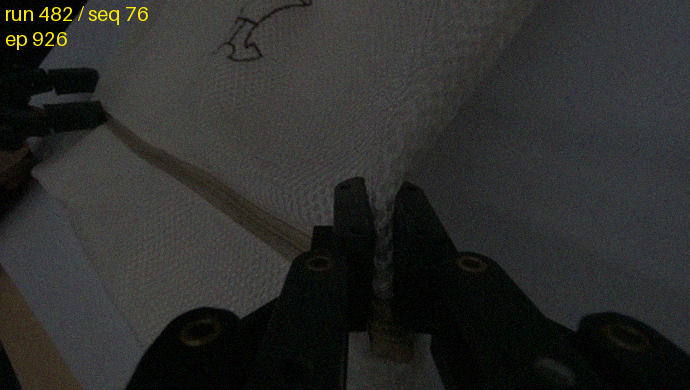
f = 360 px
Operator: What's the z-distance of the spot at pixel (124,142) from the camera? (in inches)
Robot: It's about 11.3 inches away.
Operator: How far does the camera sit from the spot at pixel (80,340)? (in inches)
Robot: The depth is 8.8 inches.
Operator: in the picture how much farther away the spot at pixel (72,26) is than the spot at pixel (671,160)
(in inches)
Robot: Something like 12.9 inches.
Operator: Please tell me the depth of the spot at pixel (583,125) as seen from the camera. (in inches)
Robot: Maybe 5.7 inches.
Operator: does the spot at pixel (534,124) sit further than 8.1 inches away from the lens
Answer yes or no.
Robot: No.
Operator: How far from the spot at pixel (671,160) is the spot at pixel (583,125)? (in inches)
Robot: About 1.2 inches, straight-line.
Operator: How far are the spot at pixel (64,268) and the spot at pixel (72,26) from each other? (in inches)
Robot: 14.4 inches or so.
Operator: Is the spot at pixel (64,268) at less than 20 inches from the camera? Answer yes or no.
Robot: Yes.
